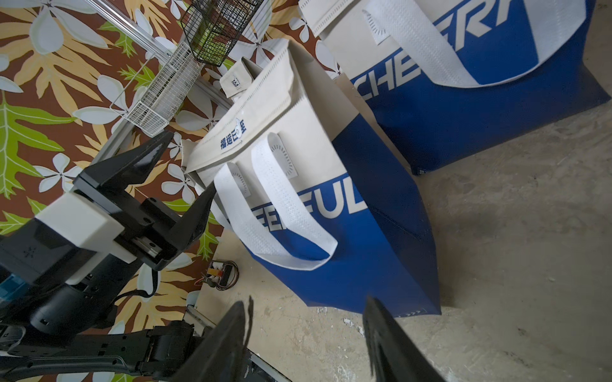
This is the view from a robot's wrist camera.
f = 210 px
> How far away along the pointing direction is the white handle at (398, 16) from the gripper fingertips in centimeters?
15.4 centimetres.
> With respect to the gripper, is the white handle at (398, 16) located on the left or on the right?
Right.
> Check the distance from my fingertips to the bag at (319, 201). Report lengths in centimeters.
7.4 centimetres.
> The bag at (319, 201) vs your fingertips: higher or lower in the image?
Higher.
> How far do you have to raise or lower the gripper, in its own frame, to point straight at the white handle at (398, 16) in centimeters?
Up 12.8 centimetres.
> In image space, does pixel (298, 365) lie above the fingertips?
No.
